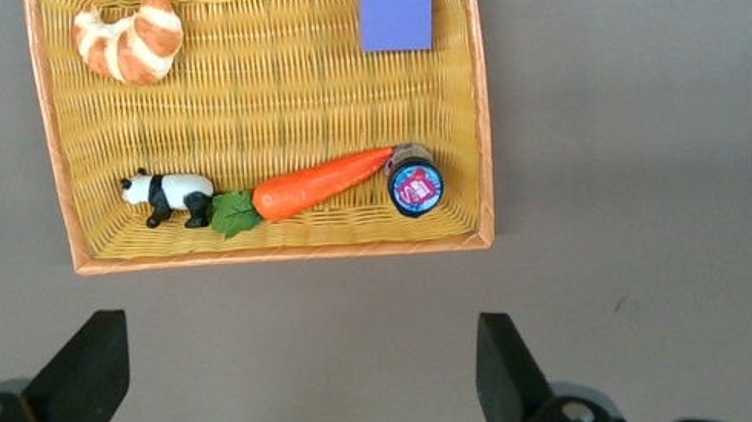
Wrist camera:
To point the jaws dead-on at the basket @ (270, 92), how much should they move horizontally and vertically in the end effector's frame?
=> 58 mm to the left / 55 mm up
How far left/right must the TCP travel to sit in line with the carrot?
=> 45 mm to the left
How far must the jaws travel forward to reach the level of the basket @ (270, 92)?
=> 427 mm
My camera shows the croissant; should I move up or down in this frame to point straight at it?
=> up
